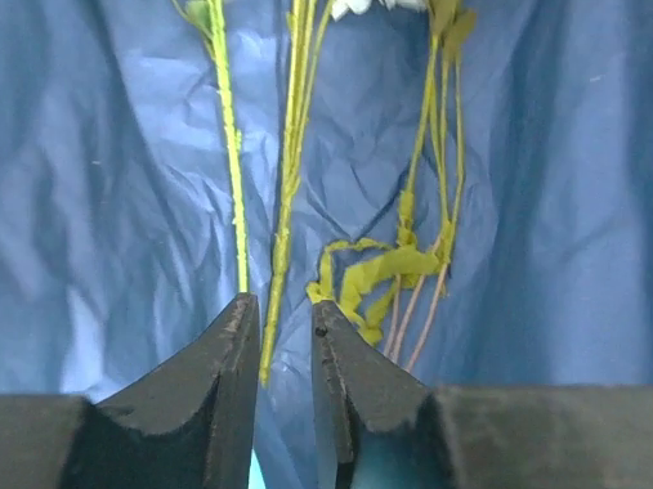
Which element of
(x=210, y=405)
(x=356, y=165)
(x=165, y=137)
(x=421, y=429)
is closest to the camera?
(x=421, y=429)

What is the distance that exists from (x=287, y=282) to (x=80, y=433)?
28.0 centimetres

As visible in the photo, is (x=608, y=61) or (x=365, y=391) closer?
(x=365, y=391)

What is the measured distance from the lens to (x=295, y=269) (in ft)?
1.036

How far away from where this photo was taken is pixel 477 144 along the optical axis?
1.160ft

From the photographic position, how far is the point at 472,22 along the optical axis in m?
0.340

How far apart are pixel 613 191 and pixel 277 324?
0.186m

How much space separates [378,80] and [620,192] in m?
0.142

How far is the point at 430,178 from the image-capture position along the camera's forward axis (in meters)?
0.341

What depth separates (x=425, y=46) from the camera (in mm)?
335

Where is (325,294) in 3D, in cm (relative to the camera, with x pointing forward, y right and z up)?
(31.1, -0.1, -2.8)

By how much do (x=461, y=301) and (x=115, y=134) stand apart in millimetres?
217

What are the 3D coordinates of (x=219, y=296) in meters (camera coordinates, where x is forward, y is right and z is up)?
(0.293, -0.057, -0.028)

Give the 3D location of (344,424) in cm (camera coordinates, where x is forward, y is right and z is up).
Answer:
(6.5, 0.2, -2.1)

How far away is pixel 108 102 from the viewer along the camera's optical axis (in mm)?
278

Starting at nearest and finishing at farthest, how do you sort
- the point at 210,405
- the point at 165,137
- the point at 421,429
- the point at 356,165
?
the point at 421,429
the point at 210,405
the point at 165,137
the point at 356,165

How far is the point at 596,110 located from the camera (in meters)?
0.296

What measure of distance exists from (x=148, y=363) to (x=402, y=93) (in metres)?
0.211

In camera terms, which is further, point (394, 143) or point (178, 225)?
point (394, 143)

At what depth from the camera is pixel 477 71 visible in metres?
0.352

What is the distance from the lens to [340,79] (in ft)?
1.049

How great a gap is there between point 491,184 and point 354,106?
0.101m

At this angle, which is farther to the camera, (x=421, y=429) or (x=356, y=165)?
(x=356, y=165)
